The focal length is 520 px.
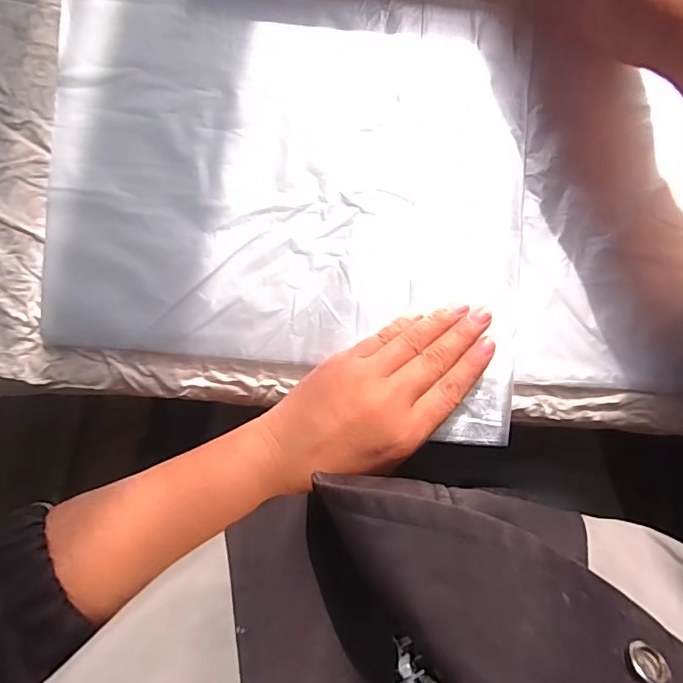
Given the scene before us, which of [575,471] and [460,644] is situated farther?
[575,471]

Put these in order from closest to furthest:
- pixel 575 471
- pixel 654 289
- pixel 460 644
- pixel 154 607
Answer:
pixel 460 644, pixel 154 607, pixel 654 289, pixel 575 471

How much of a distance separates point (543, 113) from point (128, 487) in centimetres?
31.6

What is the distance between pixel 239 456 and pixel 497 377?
153 mm

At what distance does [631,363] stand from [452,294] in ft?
0.37

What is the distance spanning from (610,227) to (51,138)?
1.129ft

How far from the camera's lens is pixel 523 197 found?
0.31 m

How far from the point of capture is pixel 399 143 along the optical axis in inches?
12.20

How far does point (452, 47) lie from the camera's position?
30.9 centimetres

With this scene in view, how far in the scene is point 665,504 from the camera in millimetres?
457

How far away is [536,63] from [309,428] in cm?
25.5

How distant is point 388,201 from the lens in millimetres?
311

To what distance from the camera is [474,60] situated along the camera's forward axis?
0.31m

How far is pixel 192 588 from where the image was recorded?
0.655ft

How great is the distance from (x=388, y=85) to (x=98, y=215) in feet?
0.63

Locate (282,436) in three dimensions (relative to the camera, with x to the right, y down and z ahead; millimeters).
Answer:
(-31, 50, 275)

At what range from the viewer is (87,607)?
0.772 ft

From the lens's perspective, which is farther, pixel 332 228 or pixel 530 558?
pixel 332 228

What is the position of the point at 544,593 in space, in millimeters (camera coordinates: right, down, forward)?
(53, 66, 135)

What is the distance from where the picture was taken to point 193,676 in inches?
6.98

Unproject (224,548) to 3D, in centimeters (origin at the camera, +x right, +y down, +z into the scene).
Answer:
(-4.8, 8.6, 21.8)

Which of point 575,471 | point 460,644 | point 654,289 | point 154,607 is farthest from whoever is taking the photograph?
point 575,471

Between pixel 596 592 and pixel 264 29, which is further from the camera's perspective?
pixel 264 29
